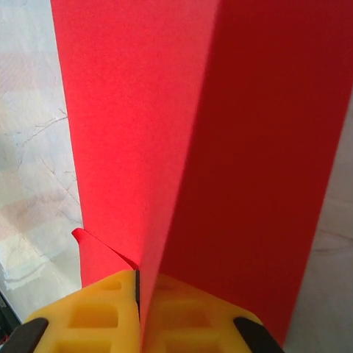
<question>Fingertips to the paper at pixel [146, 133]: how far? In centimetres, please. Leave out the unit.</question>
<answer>4.9</answer>
